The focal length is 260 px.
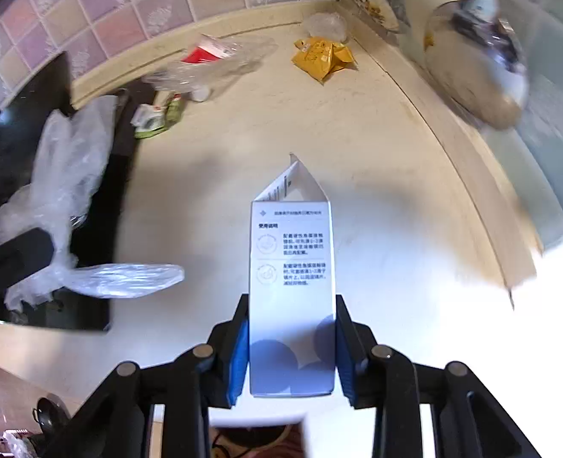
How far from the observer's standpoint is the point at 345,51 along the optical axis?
0.254 meters

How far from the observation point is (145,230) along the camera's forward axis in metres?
0.216

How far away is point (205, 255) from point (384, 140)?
0.627ft

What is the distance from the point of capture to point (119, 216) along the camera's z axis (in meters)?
0.227

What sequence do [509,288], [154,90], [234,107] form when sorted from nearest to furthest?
1. [509,288]
2. [234,107]
3. [154,90]

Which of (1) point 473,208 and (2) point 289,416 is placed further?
(1) point 473,208

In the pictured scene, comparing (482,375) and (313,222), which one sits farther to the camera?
(482,375)

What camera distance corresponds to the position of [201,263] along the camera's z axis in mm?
195

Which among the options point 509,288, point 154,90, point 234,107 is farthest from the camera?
point 154,90

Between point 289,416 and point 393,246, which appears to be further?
point 393,246

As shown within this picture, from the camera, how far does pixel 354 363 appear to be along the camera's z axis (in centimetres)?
6.9

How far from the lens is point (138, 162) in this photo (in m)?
0.259

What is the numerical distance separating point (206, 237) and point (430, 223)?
0.592 feet

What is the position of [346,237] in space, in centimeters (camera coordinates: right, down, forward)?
(4.8, 0.6, 18.8)

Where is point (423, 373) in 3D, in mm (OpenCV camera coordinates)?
(45, 46, 65)

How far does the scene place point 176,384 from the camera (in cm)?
5.9

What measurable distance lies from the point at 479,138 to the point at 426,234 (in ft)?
0.328

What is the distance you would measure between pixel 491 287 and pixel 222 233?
0.222 m

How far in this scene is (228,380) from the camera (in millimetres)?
68

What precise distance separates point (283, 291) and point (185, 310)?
11.7 centimetres

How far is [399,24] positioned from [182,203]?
11.59 inches

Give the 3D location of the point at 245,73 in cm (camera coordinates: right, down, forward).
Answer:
(-5.1, -21.1, 30.7)

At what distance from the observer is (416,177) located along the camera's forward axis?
0.664 feet
